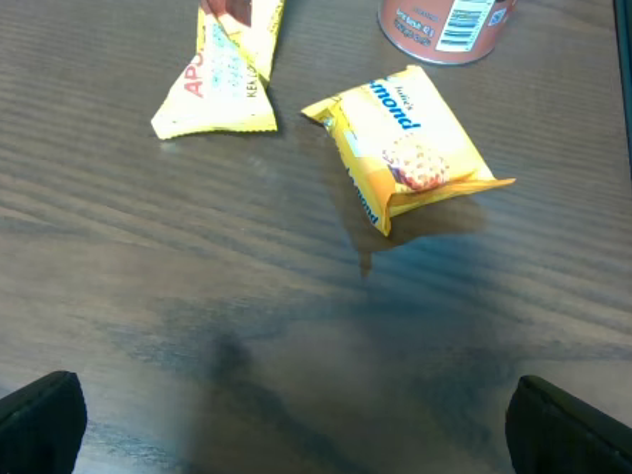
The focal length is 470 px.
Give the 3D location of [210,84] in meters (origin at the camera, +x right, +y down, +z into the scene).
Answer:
(-0.045, -0.064, 0.193)

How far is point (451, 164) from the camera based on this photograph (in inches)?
7.56

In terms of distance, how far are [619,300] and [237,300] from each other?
6.25 inches

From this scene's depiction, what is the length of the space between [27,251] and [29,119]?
70mm

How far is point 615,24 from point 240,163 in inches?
9.14

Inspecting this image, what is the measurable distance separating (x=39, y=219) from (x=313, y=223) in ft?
0.38

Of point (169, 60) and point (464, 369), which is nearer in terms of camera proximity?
point (464, 369)

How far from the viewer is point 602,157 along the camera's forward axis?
0.23 m

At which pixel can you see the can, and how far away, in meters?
(448, 12), 0.217 meters

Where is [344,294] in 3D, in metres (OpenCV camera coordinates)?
(0.011, 0.023, 0.188)

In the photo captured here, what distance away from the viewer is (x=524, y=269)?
0.20m

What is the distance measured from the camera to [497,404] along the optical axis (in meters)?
0.17

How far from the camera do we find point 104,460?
15.5cm

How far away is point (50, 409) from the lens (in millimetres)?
82

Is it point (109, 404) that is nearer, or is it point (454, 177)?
point (109, 404)

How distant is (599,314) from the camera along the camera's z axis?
194 millimetres

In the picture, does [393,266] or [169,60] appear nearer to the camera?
[393,266]

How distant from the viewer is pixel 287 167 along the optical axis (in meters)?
0.21

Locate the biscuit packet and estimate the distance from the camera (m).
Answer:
(407, 146), 0.191 m
